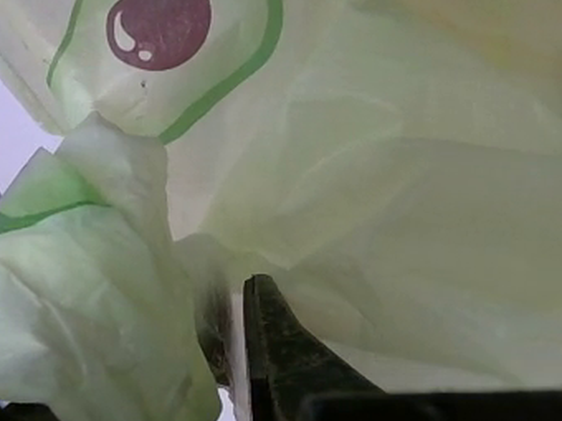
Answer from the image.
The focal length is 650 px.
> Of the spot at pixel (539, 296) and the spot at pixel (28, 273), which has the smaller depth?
The spot at pixel (28, 273).
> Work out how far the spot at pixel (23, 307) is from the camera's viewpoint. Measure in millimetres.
Roughly 78 mm.
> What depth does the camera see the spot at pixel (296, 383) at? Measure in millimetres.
Roughly 82 mm.
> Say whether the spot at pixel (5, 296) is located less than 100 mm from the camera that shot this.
Yes.
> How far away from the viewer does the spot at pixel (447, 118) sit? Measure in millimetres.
Roughly 223 mm.
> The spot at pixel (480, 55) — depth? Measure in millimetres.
Roughly 237 mm.
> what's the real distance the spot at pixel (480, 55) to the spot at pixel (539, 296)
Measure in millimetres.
Roughly 88 mm.
